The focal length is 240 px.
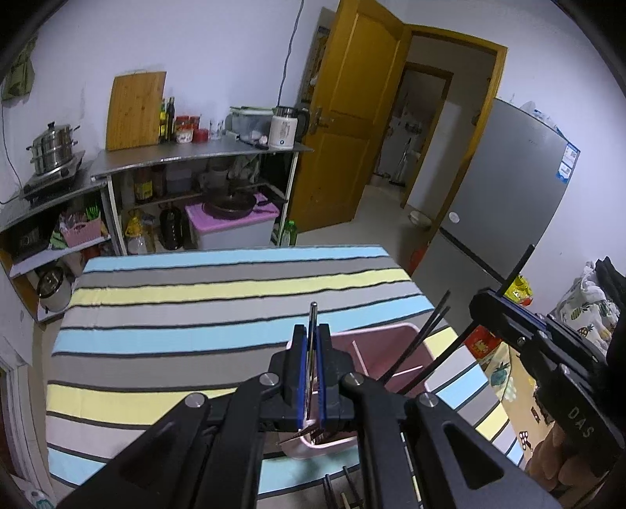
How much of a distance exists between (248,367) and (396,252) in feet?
6.357

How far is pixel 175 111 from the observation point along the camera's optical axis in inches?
39.18

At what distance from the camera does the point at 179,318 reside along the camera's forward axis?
1.087ft

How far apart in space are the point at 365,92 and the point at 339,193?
84.9 centimetres

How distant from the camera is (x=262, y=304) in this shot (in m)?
0.398

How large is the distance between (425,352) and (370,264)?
14.12 inches

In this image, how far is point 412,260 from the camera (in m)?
1.851

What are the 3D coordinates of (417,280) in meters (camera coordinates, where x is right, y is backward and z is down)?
(0.618, -1.283, 0.064)

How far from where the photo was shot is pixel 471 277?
1015mm

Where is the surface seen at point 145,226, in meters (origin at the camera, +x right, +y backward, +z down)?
(-0.991, -1.199, -0.259)

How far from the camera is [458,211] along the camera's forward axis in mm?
990

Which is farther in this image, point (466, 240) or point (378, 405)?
point (466, 240)

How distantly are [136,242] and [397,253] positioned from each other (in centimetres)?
195.2

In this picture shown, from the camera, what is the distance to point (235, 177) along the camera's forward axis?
4.607ft

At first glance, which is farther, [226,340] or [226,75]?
[226,75]

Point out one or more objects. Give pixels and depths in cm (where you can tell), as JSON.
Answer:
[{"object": "slim metal utensil", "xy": [313, 313]}, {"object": "pink divided basket", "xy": [385, 351], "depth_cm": 25.9}, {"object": "single black chopstick", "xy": [518, 270]}]

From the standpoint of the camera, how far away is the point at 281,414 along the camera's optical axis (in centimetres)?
6.8

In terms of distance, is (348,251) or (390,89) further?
(390,89)
